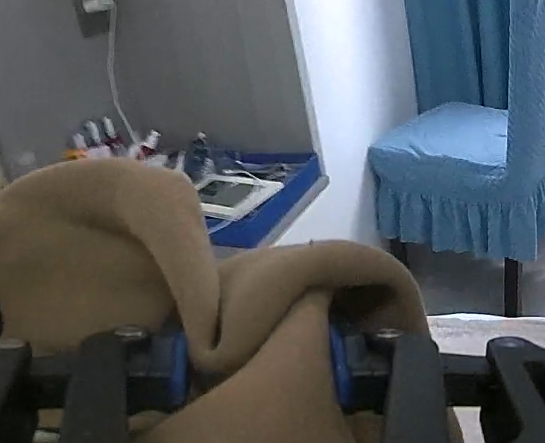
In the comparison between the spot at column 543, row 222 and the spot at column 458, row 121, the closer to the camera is the spot at column 543, row 222.
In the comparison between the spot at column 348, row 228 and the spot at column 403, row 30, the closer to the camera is the spot at column 348, row 228.
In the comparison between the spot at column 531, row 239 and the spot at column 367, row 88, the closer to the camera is the spot at column 531, row 239.
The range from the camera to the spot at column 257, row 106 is 109 cm.
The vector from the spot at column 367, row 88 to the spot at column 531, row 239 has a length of 52 cm.
